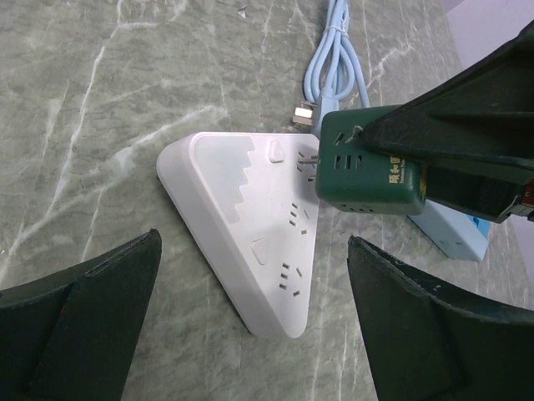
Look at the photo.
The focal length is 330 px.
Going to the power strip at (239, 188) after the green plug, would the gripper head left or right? left
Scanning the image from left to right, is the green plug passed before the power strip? no
